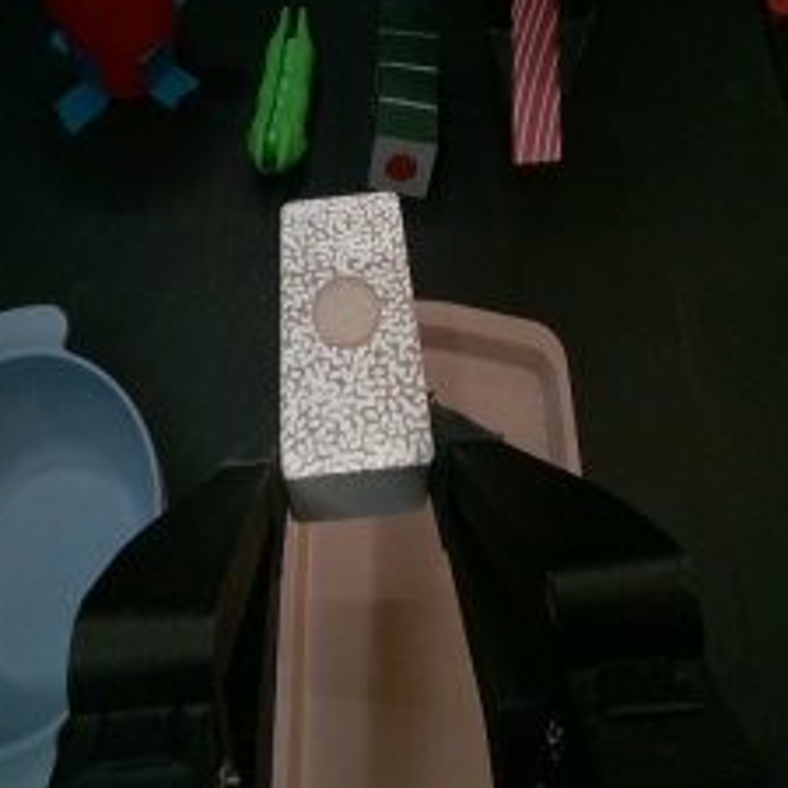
Prompt: What is the maximum extent of the green sushi roll seen at (x=285, y=82)?
A: 44.8 cm B: 10.0 cm C: 21.2 cm D: 94.5 cm
Response: B

Prompt: To grasp the green sushi roll seen at (x=285, y=82), what opening width is needed?
A: 3.0 cm B: 4.2 cm
Response: A

Prompt: Guess how far the pink tray seen at (x=397, y=642) is from the lens.
A: 45.6 cm B: 26.5 cm
Response: B

Prompt: Would you say the green sushi roll seen at (x=285, y=82) or the pale blue round dish seen at (x=15, y=548) is farther from the camera?
A: the green sushi roll B: the pale blue round dish
Response: A

